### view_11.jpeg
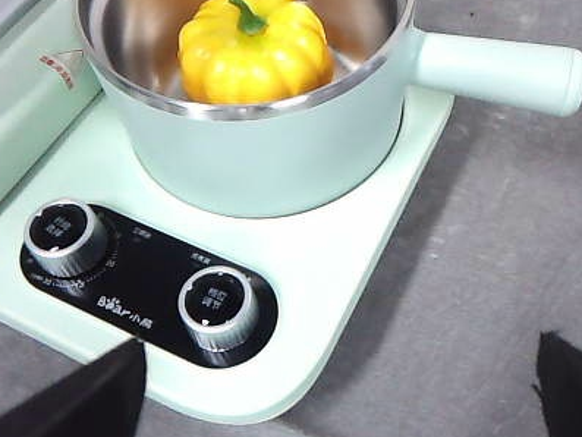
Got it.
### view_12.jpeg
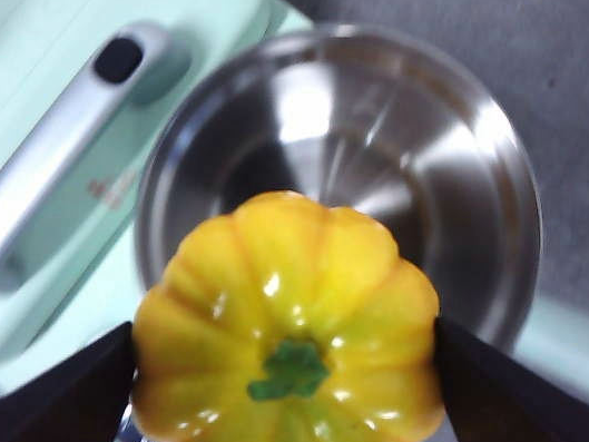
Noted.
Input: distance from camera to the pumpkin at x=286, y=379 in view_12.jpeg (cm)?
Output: 9.6 cm
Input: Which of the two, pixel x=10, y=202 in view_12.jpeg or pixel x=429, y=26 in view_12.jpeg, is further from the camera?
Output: pixel x=429, y=26 in view_12.jpeg
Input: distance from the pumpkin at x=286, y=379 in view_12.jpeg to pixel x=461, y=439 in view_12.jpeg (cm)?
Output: 4.1 cm
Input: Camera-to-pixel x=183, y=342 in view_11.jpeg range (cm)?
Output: 30.3 cm
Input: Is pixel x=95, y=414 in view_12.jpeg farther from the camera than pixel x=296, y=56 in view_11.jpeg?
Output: no
